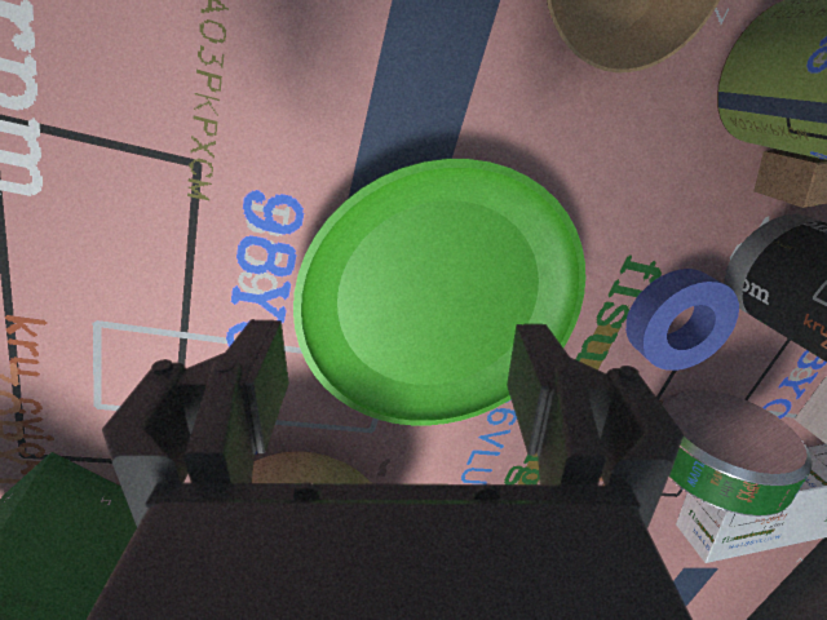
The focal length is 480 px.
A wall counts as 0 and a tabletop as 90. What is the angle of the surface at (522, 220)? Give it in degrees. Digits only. 72
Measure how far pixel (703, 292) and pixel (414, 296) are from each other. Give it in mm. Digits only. 170
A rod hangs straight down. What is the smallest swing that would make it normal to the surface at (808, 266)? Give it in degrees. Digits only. 90
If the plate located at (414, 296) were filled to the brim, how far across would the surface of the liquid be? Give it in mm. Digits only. 154
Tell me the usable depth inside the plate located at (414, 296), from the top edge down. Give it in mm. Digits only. 12
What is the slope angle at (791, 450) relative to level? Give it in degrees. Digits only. 90
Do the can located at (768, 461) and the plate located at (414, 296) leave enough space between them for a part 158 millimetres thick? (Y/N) N
